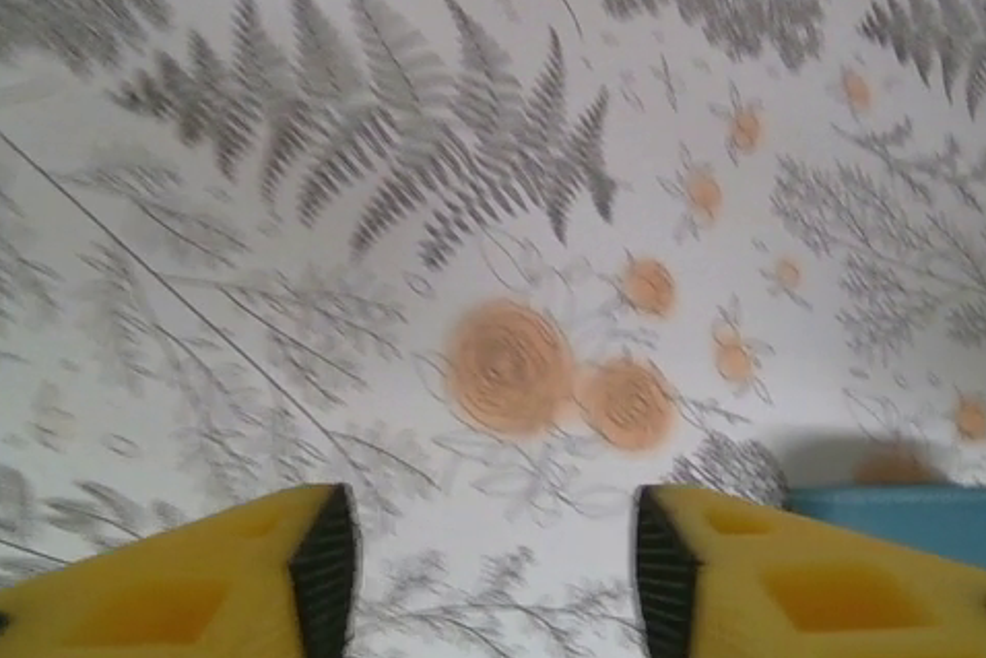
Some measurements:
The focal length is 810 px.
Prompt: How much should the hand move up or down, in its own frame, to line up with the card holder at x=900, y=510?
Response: 113 mm down

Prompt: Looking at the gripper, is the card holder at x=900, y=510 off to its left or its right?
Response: Right

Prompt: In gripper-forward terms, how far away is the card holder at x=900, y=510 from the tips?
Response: 112 mm

